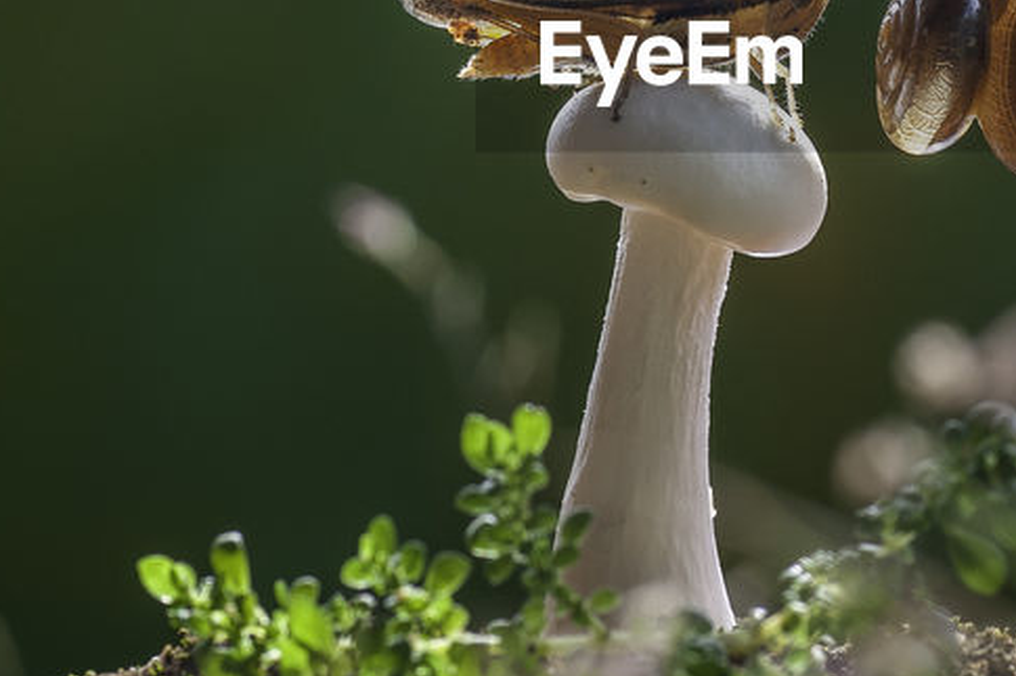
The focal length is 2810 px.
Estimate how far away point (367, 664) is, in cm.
11.8
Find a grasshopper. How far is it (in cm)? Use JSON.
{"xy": [629, 15], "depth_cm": 14.8}
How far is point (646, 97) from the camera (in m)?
0.144
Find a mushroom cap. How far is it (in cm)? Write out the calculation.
Pixel: (694, 160)
Edge pixels: (551, 126), (828, 195)
Apparent size = sqrt((828 - 551)^2 + (195 - 126)^2) = 285 px
Physical size ≈ 1.5 cm
Depth = focal length * physical size / apparent size = 2810 * 1.5 / 285 = 14.8 cm
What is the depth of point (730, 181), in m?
0.143
